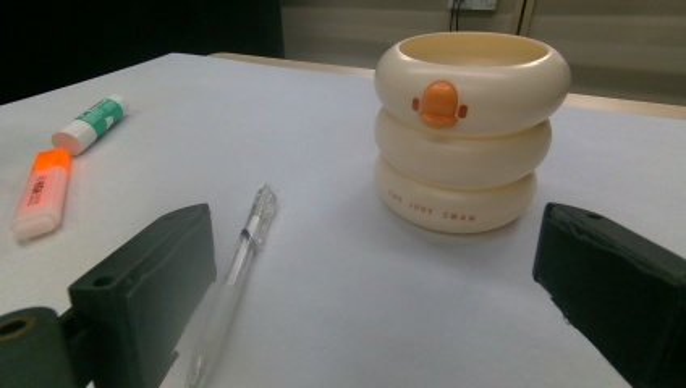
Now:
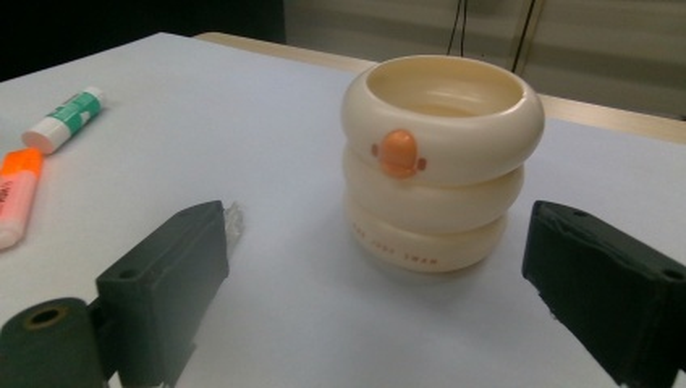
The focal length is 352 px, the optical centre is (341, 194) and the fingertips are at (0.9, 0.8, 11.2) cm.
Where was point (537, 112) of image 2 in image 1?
[564, 64]
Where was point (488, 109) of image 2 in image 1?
[517, 62]
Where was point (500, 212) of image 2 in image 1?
[531, 169]
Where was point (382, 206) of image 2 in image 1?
[420, 164]
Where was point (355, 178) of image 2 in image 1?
[389, 142]
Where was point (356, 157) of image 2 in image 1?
[391, 120]
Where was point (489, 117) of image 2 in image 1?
[520, 66]
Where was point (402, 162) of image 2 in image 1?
[443, 111]
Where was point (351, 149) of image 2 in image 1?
[387, 112]
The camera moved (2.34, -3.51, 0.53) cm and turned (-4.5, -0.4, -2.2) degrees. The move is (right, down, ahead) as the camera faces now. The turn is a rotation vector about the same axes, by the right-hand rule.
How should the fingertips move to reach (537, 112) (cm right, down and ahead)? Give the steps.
In image 1: (564, 64)
Lens distortion: small
Corrected for the turn = (564, 64) rotated by (4.5, 0.4, 2.2) degrees = (580, 40)
Disparity in y = 40 − 112 = -72 px
Pixels from centre = 40 − 194 = -154 px
Depth = (focal length × move down − pixels from centre × move ahead) / disparity = (352 × (-3.51) − (-154) × 0.53) / (-72) = (-1235.52 − (-81.62)) / (-72) = -1153.9 / (-72) = 16.0 cm
Right of the camera = (x − centre x) × depth / focal length = (537 − 341) × 16.0 / 352 = 8.9 cm
Down from the camera = (y − centre y) × depth / focal length = (112 − 194) × 16.0 / 352 = -3.7 cm
Offset = (right, down, depth) − fingertips = (8.9, -3.7, 16.0) − (0.9, 0.8, 11.2) = (8.0, -4.5, 4.8) cm
Would closing now pinch that exact spot? no
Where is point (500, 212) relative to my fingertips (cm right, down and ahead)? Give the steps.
In image 1: (531, 169)
Lens distortion: small
Corrected for the turn = (531, 169) rotated by (4.5, 0.4, 2.2) degrees = (537, 148)
Disparity in y = 148 − 212 = -64 px
Pixels from centre = 148 − 194 = -46 px
Depth = (focal length × move down − pixels from centre × move ahead) / disparity = (352 × (-3.51) − (-46) × 0.53) / (-64) = (-1235.52 − (-24.38)) / (-64) = -1211.14 / (-64) = 18.9 cm
Right of the camera = (x − centre x) × depth / focal length = (500 − 341) × 18.9 / 352 = 8.5 cm
Down from the camera = (y − centre y) × depth / focal length = (212 − 194) × 18.9 / 352 = 1.0 cm
Offset = (right, down, depth) − fingertips = (8.5, 1.0, 18.9) − (0.9, 0.8, 11.2) = (7.6, 0.2, 7.7) cm
Would closing now pinch that exact spot? no
